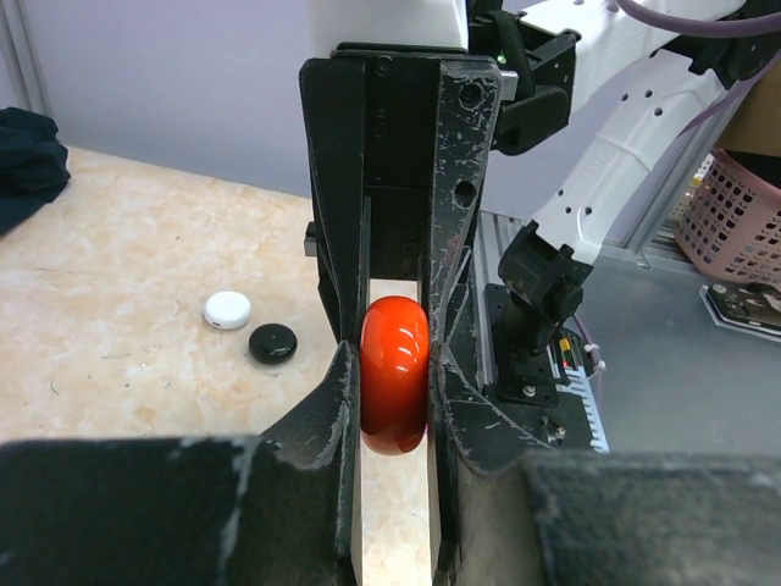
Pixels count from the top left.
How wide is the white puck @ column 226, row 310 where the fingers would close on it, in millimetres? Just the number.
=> 47
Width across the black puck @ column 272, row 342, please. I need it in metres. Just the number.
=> 0.05
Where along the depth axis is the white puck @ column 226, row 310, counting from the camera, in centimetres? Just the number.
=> 51
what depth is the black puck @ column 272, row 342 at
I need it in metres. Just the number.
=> 0.49
